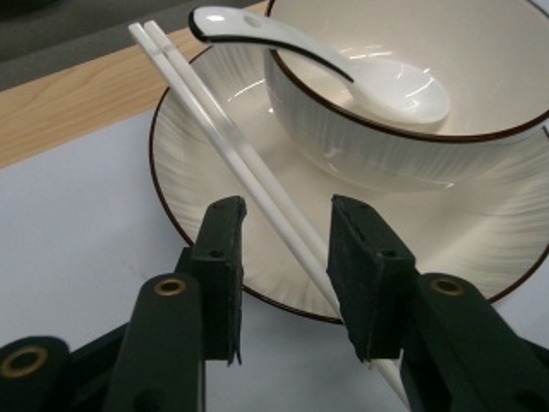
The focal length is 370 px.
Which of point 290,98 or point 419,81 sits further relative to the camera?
point 419,81

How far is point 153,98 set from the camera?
0.248 m

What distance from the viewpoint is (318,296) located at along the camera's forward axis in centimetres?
13.5

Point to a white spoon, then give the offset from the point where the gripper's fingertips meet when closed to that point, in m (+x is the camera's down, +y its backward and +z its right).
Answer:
(366, 72), offset (-0.068, -0.061, 0.040)

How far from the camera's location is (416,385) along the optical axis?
7.0 cm

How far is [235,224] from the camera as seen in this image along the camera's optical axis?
0.087 m

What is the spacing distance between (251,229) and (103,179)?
84 millimetres

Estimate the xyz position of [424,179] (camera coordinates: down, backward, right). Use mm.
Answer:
(-9, -133, 52)

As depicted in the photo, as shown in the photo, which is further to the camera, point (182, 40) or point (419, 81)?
point (182, 40)

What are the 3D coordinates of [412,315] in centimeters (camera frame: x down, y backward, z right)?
(2.1, -7.3, 2.6)

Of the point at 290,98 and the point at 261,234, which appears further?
the point at 261,234

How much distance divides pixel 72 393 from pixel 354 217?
0.066m

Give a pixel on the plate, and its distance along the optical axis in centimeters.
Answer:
(505, 232), 16.0 centimeters

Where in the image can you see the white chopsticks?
[229, 141]

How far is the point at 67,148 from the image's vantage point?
194 mm

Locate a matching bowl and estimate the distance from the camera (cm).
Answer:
(505, 74), 16.4 cm

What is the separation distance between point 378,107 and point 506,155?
5.8 cm

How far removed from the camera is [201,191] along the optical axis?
0.168 m

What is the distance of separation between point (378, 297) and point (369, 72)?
0.130 metres

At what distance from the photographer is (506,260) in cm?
14.7

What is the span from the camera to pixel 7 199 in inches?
6.88
